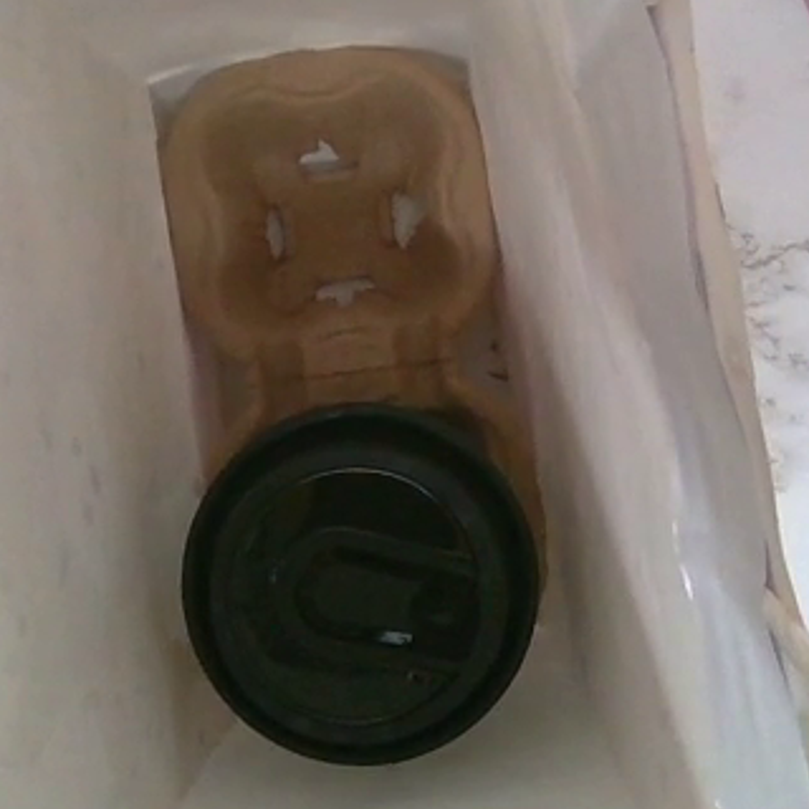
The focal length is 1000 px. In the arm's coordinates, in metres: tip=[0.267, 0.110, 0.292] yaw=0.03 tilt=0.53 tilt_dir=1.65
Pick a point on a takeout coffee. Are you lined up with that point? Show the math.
Takeout coffee: at (362, 580)
Going straight down, the gripper lands at: (417, 522)
Offset right in the image ≈ -0.013 m
Offset up in the image ≈ -0.014 m
Image right, in the arm's axes = (cos(yaw), sin(yaw)) = (cos(0.03), sin(0.03)) = (1.000, 0.030)
Image up, in the arm's axes = (-sin(yaw), cos(yaw)) = (-0.030, 1.000)
Move = offset right × image right + offset up × image up = -0.013 × (1.000, 0.030) + (-0.014) × (-0.030, 1.000) = (-0.013, -0.014) m
Goal = tip + move = (0.267, 0.110) + (-0.013, -0.014) = (0.254, 0.096) m
Distance to move = √((-0.013)² + (-0.014)²) = 0.019 m
Lined up (within 0.02 m)? 0.019 < 0.02, so yes
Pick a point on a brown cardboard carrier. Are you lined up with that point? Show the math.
Brown cardboard carrier: at (322, 213)
Going straight down, the gripper lands at: (417, 522)
Offset right in the image ≈ -0.038 m
Offset up in the image ≈ 0.100 m
Image right, in the arm's axes = (cos(yaw), sin(yaw)) = (cos(0.03), sin(0.03)) = (1.000, 0.030)
Image up, in the arm's axes = (-sin(yaw), cos(yaw)) = (-0.030, 1.000)
Move = offset right × image right + offset up × image up = -0.038 × (1.000, 0.030) + 0.100 × (-0.030, 1.000) = (-0.041, 0.099) m
Goal = tip + move = (0.267, 0.110) + (-0.041, 0.099) = (0.226, 0.209) m
Distance to move = √((-0.041)² + 0.099²) = 0.107 m
Lined up (within 0.02 m)? 0.107 ≥ 0.02, so no
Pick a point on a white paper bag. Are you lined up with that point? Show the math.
White paper bag: at (39, 327)
Going straight down, the gripper lands at: (417, 522)
Offset right in the image ≈ -0.083 m
Offset up in the image ≈ 0.045 m
Image right, in the arm's axes = (cos(yaw), sin(yaw)) = (cos(0.03), sin(0.03)) = (1.000, 0.030)
Image up, in the arm's axes = (-sin(yaw), cos(yaw)) = (-0.030, 1.000)
Move = offset right × image right + offset up × image up = -0.083 × (1.000, 0.030) + 0.045 × (-0.030, 1.000) = (-0.084, 0.043) m
Goal = tip + move = (0.267, 0.110) + (-0.084, 0.043) = (0.183, 0.153) m
Distance to move = √((-0.084)² + 0.043²) = 0.094 m
Lined up (within 0.02 m)? 0.094 ≥ 0.02, so no
